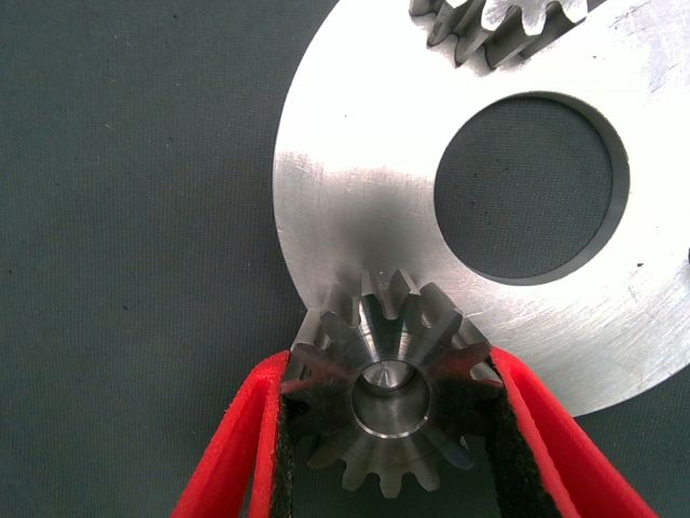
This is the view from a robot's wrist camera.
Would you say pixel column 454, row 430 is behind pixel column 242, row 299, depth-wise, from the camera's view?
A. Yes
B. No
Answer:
B
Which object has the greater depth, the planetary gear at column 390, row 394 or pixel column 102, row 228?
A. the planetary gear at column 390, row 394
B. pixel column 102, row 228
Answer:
B
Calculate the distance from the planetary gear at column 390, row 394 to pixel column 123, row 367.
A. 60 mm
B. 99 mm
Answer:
B
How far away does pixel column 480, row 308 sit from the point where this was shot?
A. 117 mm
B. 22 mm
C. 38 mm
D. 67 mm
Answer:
A
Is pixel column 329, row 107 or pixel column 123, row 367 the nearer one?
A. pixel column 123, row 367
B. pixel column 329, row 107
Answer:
B
